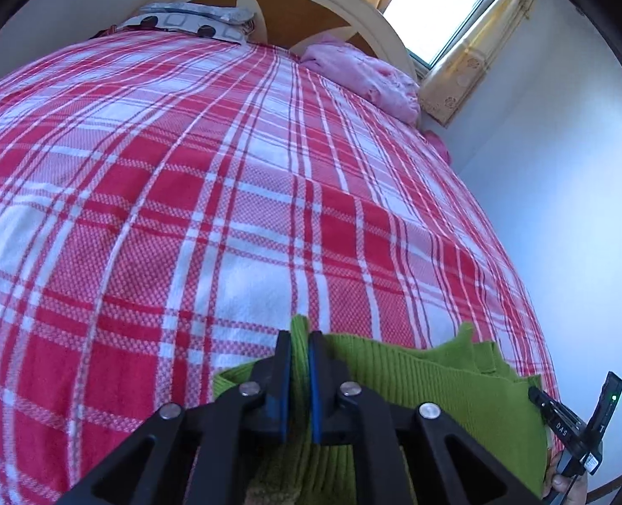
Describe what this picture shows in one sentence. A black gripper holds a green ribbed piece of fabric at the edge of a bed with a red and white plaid cover, with pillows and a window in the background.
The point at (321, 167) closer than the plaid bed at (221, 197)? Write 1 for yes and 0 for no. 0
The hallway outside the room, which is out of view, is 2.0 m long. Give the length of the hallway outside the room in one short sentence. The hallway is 2.0 m long.
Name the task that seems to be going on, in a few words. Handling a green garment on a bed
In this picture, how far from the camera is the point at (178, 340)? 99 mm
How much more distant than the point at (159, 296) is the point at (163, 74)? 174 mm
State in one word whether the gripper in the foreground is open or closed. Closed
